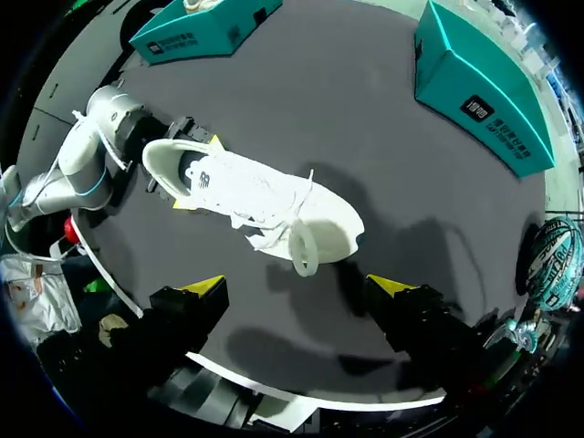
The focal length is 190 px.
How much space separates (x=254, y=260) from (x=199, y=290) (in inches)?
7.62

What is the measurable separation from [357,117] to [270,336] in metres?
0.383

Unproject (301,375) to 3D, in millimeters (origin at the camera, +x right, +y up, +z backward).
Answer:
(10, -299, -254)

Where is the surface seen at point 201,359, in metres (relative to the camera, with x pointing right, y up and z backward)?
(-0.198, -0.313, -0.276)

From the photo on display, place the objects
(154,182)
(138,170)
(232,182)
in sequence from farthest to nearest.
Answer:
(138,170) → (154,182) → (232,182)

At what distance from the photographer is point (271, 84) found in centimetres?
29.7

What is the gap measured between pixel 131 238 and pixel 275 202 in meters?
0.366

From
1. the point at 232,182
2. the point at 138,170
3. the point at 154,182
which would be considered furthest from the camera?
the point at 138,170

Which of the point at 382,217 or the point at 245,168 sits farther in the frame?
the point at 382,217

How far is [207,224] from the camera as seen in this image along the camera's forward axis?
0.946 feet

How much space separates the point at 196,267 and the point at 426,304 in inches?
12.67

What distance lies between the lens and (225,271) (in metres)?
0.280

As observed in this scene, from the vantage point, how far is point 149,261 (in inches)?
11.77

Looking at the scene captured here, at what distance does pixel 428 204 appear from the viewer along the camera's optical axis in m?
0.254

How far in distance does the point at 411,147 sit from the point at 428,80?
129mm

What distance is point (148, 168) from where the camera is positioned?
7.31 inches

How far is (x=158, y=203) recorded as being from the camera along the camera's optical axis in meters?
0.303

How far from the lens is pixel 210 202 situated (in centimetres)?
19.4

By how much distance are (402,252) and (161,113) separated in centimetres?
55.6

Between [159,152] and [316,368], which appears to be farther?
[316,368]

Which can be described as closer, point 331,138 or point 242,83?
point 331,138

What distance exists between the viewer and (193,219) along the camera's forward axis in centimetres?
29.2

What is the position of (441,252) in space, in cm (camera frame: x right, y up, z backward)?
(23.7, -6.9, -24.5)
